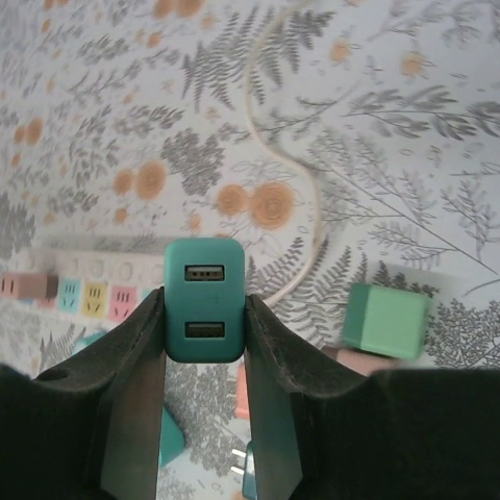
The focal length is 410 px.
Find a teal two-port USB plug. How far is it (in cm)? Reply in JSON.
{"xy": [202, 272], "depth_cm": 13.0}
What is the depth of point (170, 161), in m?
0.413
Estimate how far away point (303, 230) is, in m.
0.318
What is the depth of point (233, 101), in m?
0.375
